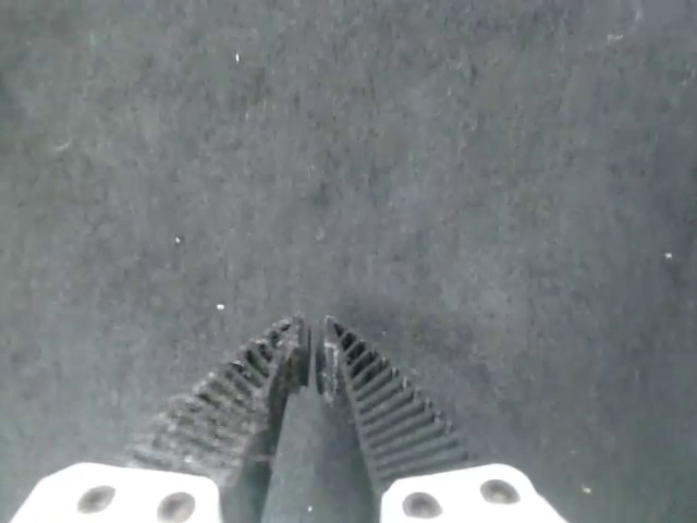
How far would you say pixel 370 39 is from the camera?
14.8cm

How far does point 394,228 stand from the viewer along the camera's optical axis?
142 millimetres

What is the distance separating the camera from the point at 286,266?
0.138 metres

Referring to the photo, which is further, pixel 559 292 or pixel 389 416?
pixel 559 292

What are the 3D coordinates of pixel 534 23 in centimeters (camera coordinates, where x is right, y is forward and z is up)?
(5.6, 14.6, 6.8)

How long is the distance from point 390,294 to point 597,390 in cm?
6.1

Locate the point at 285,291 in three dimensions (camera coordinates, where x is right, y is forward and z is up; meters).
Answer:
(-0.016, 0.138, -0.010)

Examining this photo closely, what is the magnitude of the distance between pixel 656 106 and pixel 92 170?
0.164 metres

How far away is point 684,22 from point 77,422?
208 mm

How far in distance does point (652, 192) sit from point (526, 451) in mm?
81

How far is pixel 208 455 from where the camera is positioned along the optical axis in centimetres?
8.1

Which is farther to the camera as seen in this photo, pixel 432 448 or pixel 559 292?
pixel 559 292

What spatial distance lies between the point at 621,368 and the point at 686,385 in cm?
1.7

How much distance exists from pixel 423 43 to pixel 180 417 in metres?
0.121

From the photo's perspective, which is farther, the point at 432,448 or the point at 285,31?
the point at 285,31

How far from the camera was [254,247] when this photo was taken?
13.9 centimetres

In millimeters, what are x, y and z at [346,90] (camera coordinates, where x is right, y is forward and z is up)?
(1, 149, 49)

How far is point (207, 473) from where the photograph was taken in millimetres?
77

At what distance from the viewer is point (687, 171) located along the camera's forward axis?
141 millimetres

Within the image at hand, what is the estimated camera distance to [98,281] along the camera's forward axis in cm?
14.0

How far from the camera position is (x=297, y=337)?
0.379 feet
